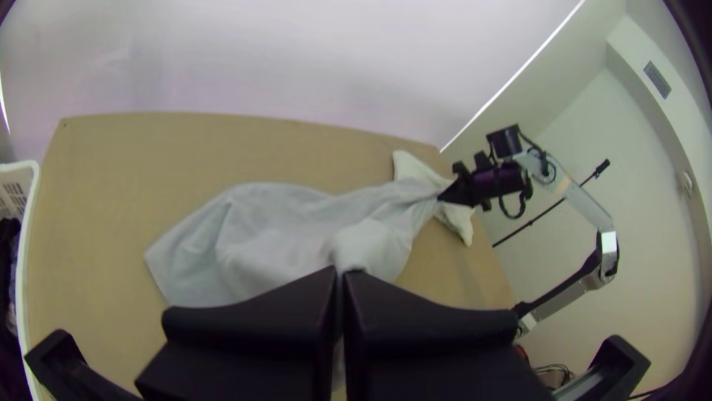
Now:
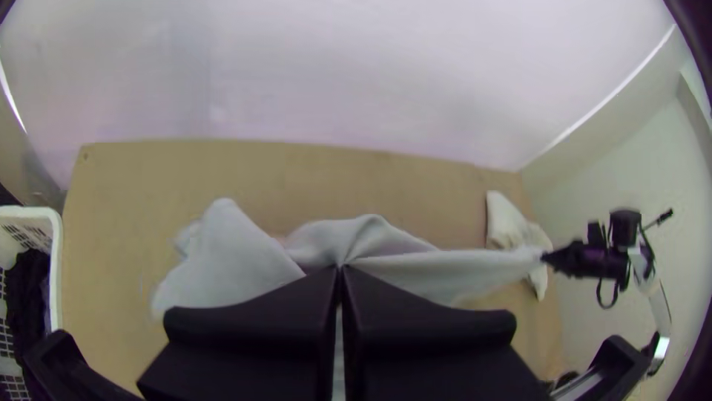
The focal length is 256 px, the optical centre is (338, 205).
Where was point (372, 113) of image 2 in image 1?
[289, 92]
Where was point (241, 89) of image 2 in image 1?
[187, 72]
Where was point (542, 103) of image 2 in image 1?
[448, 79]
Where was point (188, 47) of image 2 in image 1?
[152, 38]
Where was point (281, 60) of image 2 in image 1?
[217, 49]
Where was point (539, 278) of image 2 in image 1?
[461, 224]
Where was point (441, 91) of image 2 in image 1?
[346, 71]
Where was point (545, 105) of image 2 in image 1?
[452, 81]
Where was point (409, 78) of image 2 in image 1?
[316, 60]
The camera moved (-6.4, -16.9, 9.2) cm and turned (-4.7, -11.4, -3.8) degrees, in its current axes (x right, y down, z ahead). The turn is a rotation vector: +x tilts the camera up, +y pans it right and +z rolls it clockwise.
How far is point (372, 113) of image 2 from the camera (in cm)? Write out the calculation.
Same point in image 1: (289, 92)
Lens distortion: too large to triangulate
Estimated depth ~ 56.1 cm
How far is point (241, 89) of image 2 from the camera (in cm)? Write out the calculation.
Same point in image 1: (187, 72)
Lens distortion: too large to triangulate
Estimated depth ~ 43.1 cm
